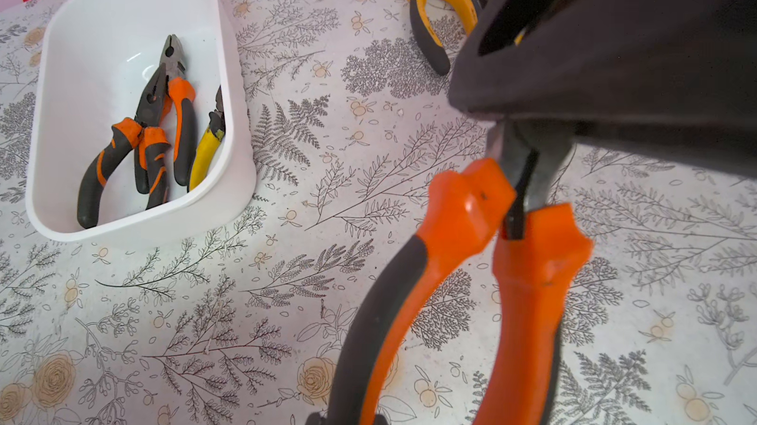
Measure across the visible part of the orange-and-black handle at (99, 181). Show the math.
Actual span: about 9.1 cm
Endpoints: (78, 222), (132, 119)
Apparent span = sqrt((132 - 78)^2 + (222 - 119)^2) = 116 px
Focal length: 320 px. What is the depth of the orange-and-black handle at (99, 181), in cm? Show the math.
Depth = focal length * actual span / apparent span = 320 * 9.1 / 116 = 25.1 cm
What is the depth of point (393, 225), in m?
0.237
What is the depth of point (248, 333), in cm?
23.3
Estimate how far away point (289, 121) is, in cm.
27.8
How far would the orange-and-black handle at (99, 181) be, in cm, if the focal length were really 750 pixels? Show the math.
Depth = focal length * actual span / apparent span = 750 * 9.1 / 116 = 58.8 cm
